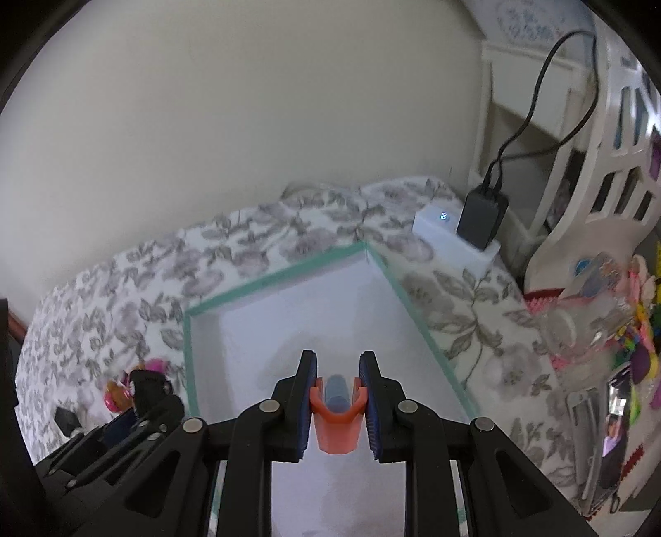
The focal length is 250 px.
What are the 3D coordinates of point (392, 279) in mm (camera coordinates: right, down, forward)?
(61, -12, 264)

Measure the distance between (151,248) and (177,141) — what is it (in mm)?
210

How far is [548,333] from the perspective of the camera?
21.7cm

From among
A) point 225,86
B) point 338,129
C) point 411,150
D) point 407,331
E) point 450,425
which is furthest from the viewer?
point 411,150

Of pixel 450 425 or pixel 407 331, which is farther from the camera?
pixel 407 331

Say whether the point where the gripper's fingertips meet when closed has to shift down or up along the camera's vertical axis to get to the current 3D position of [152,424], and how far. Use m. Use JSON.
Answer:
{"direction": "down", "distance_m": 0.038}

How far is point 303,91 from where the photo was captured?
298 mm

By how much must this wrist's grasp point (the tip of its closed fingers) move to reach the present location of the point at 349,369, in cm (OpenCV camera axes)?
(1.2, 3.6, 10.1)

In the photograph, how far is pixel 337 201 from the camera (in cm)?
38.8

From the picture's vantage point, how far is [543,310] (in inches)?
9.38

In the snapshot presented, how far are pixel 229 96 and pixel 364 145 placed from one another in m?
0.241

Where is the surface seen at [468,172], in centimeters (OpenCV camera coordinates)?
(27.8, -24.7, 43.5)

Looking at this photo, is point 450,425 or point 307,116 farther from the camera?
point 307,116

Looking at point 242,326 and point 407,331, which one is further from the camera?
point 242,326

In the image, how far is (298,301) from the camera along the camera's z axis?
0.918 ft

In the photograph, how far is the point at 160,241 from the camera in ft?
1.324

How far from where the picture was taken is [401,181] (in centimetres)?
40.5

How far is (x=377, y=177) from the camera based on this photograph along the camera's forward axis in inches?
17.02

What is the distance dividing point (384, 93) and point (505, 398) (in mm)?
444

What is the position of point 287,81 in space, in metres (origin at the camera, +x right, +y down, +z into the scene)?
(-0.071, -0.314, 0.280)

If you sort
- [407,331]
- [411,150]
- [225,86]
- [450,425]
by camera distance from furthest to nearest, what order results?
[411,150] → [225,86] → [407,331] → [450,425]

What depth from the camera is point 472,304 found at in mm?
255

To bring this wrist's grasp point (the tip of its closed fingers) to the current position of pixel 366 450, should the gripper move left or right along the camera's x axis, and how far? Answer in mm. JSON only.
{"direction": "right", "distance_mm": 26}

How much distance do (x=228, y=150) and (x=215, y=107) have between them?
0.083 m

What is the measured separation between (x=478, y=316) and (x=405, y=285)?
0.296 feet

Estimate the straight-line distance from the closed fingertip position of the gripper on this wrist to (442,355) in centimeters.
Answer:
12.5

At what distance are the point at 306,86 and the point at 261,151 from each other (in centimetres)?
13.3
